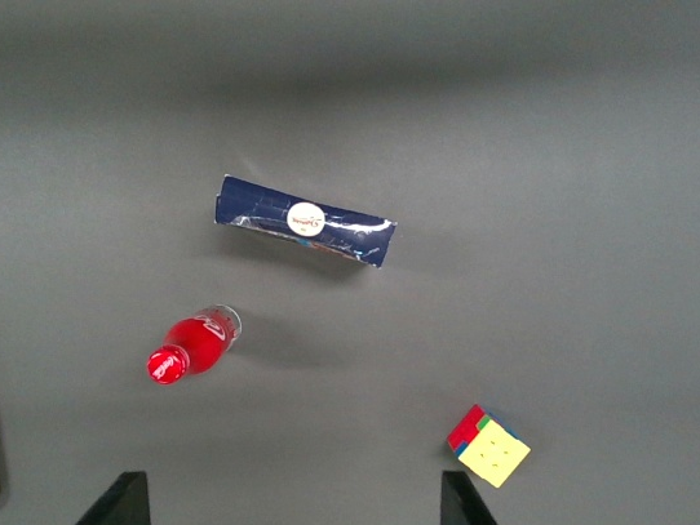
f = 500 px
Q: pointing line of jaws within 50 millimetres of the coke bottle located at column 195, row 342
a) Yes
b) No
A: b)
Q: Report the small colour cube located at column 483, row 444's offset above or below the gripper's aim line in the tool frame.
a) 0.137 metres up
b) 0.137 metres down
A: b)
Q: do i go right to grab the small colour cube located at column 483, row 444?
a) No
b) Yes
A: b)
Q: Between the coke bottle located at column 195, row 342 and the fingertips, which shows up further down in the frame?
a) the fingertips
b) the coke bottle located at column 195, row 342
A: a)
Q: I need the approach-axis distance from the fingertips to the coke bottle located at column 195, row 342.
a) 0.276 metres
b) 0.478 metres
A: a)
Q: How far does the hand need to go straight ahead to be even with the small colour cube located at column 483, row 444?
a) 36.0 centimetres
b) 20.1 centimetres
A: a)
